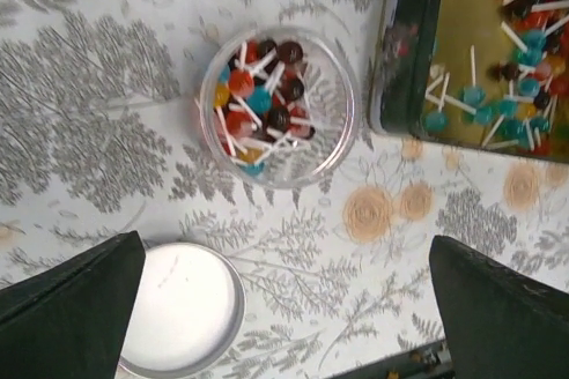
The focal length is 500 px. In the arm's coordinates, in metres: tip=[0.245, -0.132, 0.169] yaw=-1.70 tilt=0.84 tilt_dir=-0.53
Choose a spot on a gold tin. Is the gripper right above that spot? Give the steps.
Gold tin: at (468, 22)
Going straight down, the gripper lands at: (176, 185)
Error right in the picture ~ 0.208 m
Error up in the picture ~ 0.111 m
Picture right, in the arm's axes = (cos(yaw), sin(yaw)) = (cos(-1.70), sin(-1.70)) = (-0.129, -0.992)
Picture up, in the arm's axes = (-sin(yaw), cos(yaw)) = (0.992, -0.129)
Move = error right * picture right + error up * picture up = 0.208 * (-0.129, -0.992) + 0.111 * (0.992, -0.129) = (0.083, -0.221) m
New position = tip + move = (0.245, -0.132) + (0.083, -0.221) = (0.328, -0.353) m
Distance to move = sqrt(0.083**2 + (-0.221)**2) = 0.236 m
Lined up (within 0.02 m)? 0.236 >= 0.02, so no
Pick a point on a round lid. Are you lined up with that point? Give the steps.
Round lid: at (186, 319)
Going straight down, the gripper lands at: (176, 185)
Error right in the picture ~ 0.004 m
Error up in the picture ~ -0.083 m
Picture right, in the arm's axes = (cos(yaw), sin(yaw)) = (cos(-1.70), sin(-1.70)) = (-0.129, -0.992)
Picture up, in the arm's axes = (-sin(yaw), cos(yaw)) = (0.992, -0.129)
Move = error right * picture right + error up * picture up = 0.004 * (-0.129, -0.992) + (-0.083) * (0.992, -0.129) = (-0.083, 0.007) m
New position = tip + move = (0.245, -0.132) + (-0.083, 0.007) = (0.162, -0.125) m
Distance to move = sqrt((-0.083)**2 + 0.007**2) = 0.083 m
Lined up (within 0.02 m)? 0.083 >= 0.02, so no
